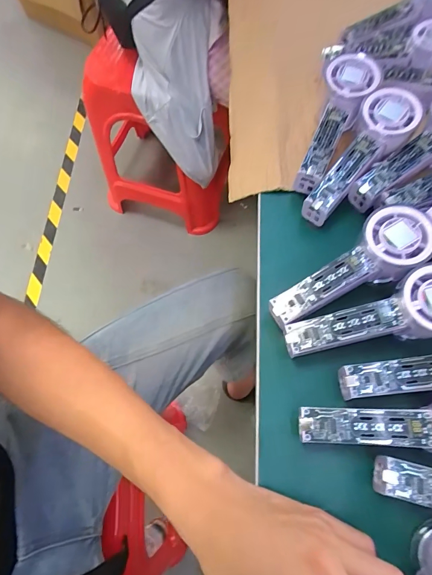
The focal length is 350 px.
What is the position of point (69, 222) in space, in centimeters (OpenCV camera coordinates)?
(-54.0, -23.9, 130.3)

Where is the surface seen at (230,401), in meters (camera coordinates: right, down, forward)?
(0.042, 0.335, 1.034)

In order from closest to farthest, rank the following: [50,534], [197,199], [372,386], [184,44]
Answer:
[372,386]
[50,534]
[184,44]
[197,199]

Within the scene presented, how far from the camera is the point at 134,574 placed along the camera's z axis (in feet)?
1.903

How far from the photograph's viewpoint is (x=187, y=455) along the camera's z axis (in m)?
0.257

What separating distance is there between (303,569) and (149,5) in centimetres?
87.6

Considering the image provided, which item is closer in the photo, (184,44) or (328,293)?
(328,293)

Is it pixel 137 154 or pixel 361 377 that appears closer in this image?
pixel 361 377

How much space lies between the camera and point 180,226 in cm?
124.1

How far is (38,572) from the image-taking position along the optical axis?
1.183 feet

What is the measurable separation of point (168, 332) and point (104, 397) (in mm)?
233

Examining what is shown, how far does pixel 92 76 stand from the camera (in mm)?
895

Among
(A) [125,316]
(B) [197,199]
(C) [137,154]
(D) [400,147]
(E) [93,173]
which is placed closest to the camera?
(D) [400,147]

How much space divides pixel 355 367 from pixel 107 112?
0.907 m

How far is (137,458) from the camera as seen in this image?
10.13 inches

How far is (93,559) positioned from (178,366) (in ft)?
0.802

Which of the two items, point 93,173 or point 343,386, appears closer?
point 343,386

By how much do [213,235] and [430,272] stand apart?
3.236 feet

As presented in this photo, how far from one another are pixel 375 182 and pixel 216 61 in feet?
1.953

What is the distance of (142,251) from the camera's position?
1220 mm

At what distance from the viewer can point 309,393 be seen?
0.304 metres

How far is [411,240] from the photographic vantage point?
290 mm

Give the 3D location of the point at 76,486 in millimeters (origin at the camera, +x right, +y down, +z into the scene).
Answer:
(-165, 236, 419)
